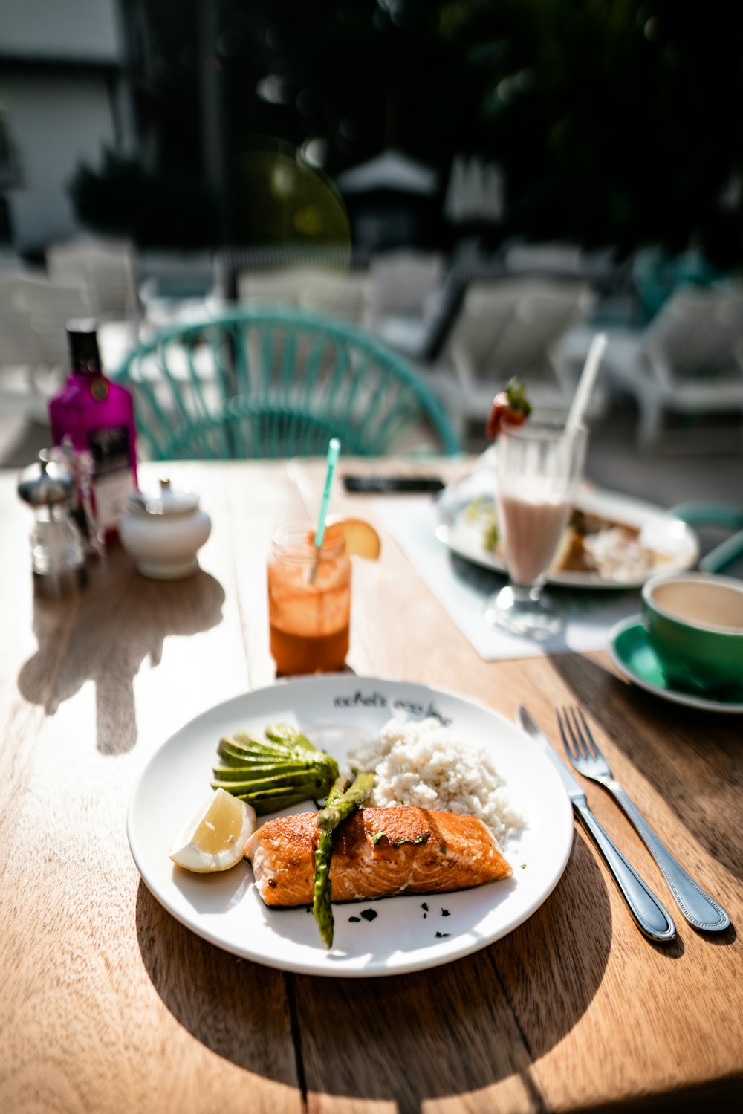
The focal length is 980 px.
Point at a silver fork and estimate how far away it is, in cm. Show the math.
Location: (658, 850)
Edge pixels: (556, 710), (716, 930)
Size in the image = √((716 − 556)² + (930 − 710)²) = 272 px
Real size ≈ 17.5 cm
Depth = focal length × real size / size in the image = 980 × 17.5 / 272 = 63.1 cm
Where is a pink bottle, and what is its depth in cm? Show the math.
Location: (98, 426)
Edge pixels: (73, 321), (116, 528)
Size in the image = √((116 − 73)² + (528 − 321)²) = 211 px
Real size ≈ 21.0 cm
Depth = focal length × real size / size in the image = 980 × 21.0 / 211 = 97.5 cm
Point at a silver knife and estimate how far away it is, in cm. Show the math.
Location: (607, 848)
Edge pixels: (520, 707), (667, 939)
Size in the image = √((667 − 520)² + (939 − 707)²) = 275 px
Real size ≈ 16.5 cm
Depth = focal length × real size / size in the image = 980 × 16.5 / 275 = 58.8 cm
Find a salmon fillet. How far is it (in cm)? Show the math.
Location: (374, 855)
Edge pixels: (245, 857), (499, 850)
Size in the image = √((499 − 245)² + (857 − 850)²) = 254 px
Real size ≈ 14.6 cm
Depth = focal length × real size / size in the image = 980 × 14.6 / 254 = 56.3 cm
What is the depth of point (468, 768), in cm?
63.2
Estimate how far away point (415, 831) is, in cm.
57.4
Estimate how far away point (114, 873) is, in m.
0.59
